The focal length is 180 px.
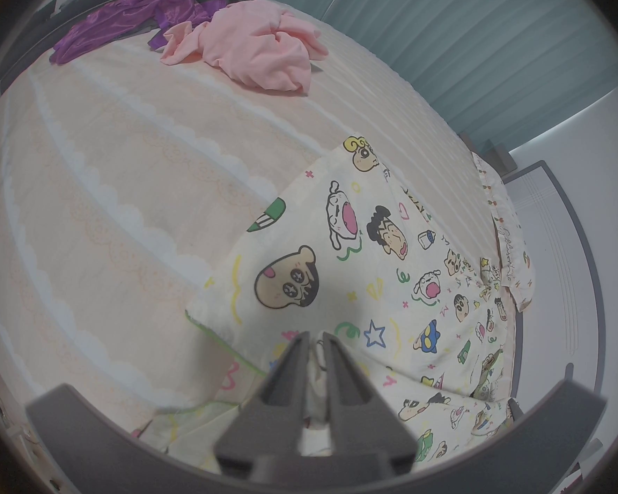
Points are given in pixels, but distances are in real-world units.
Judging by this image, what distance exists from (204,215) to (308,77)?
0.676 feet

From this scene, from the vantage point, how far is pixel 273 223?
0.13 metres

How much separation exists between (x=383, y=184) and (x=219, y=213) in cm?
17.2

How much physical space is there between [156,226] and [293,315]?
0.344 ft

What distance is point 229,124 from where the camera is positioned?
13.6 centimetres

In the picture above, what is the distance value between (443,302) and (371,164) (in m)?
0.19

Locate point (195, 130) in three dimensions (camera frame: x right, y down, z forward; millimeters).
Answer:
(-97, -97, 120)

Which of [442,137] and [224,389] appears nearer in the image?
[224,389]

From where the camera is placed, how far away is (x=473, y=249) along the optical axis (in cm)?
30.6

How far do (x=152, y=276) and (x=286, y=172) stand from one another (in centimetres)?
12.5

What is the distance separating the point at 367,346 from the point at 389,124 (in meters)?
0.36

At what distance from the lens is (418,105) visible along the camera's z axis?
503 millimetres

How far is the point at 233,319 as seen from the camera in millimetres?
99

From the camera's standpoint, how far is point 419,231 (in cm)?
20.6

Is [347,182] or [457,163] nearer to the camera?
[347,182]

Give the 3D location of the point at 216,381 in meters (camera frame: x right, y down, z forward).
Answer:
(-0.054, 0.079, 0.085)

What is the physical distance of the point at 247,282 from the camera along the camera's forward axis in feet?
0.36

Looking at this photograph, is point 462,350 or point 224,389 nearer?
point 224,389

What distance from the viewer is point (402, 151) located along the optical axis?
0.863ft

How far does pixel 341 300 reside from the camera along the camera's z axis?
0.13 metres

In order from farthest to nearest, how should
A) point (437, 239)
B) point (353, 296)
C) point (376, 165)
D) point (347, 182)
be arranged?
point (437, 239)
point (376, 165)
point (347, 182)
point (353, 296)

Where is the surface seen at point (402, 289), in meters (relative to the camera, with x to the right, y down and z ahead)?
(0.094, 0.044, 0.167)

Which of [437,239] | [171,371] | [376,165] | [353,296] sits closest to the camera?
[171,371]
